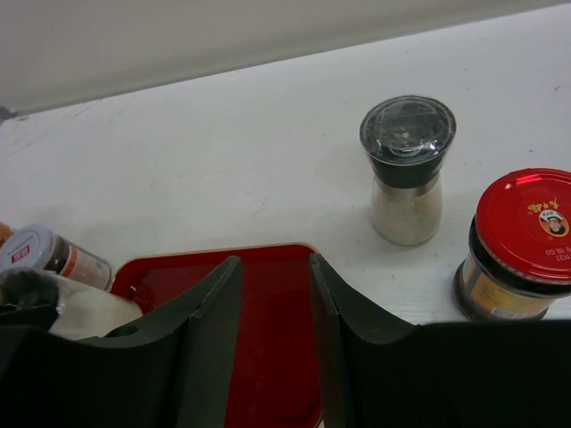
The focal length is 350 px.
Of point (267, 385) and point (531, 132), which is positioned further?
point (531, 132)

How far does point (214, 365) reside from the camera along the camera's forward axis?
0.096m

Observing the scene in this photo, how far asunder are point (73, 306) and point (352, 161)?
0.984ft

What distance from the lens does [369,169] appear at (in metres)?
0.386

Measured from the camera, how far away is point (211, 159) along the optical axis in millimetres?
465

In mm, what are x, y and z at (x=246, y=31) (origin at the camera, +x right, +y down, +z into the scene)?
(-59, -276, 531)

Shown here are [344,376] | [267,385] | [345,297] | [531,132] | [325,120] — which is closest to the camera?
[344,376]

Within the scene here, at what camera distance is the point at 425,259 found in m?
0.318

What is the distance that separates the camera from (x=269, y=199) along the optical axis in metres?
0.404

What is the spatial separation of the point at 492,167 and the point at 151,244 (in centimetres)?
38.3

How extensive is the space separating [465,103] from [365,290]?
246mm

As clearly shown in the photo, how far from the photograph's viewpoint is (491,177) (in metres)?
0.340

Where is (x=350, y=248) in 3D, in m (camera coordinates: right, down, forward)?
(0.064, 0.034, 0.345)

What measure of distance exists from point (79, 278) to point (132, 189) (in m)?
0.149

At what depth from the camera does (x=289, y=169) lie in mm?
418

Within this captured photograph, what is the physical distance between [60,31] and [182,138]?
0.282 meters

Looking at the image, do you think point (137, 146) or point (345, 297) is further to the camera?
point (137, 146)

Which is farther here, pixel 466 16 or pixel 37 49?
pixel 37 49

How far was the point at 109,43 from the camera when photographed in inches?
22.36

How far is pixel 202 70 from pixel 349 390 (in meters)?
0.615

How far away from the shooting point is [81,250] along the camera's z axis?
1.256ft

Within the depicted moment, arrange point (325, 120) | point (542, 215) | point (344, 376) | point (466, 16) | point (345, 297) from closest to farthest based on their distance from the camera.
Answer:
point (344, 376) < point (345, 297) < point (542, 215) < point (325, 120) < point (466, 16)

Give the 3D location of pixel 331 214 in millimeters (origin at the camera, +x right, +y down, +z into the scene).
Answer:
(49, 1, 370)
